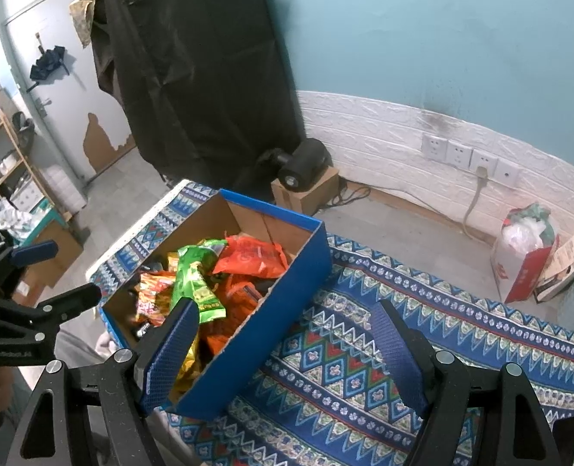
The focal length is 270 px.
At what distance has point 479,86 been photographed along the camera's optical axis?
49.1cm

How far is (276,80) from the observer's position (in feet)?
2.783

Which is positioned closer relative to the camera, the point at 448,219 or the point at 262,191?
the point at 448,219

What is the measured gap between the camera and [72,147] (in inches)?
70.12

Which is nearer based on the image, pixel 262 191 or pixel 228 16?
pixel 228 16

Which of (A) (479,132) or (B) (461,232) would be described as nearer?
(A) (479,132)

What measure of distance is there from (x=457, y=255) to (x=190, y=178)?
0.981m

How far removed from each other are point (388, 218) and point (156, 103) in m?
0.897

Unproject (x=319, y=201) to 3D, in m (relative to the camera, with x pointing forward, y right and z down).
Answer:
(1.060, 0.131, -0.128)

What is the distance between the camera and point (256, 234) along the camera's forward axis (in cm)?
51.2

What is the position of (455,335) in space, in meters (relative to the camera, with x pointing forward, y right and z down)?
(0.310, 0.246, 0.149)

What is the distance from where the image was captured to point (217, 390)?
0.892 ft

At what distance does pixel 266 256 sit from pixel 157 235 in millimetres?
385

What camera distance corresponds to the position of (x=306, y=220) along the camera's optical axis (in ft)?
1.212

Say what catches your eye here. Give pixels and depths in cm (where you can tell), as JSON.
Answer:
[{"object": "cloth", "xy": [383, 386], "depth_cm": 29.8}, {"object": "red-and-white bag", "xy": [521, 256]}, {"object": "green bag", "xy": [193, 283], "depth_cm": 31.2}]

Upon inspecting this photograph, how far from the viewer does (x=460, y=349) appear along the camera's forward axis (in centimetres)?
29.8

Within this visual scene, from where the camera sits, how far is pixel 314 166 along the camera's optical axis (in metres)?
1.007

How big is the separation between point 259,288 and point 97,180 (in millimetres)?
2460
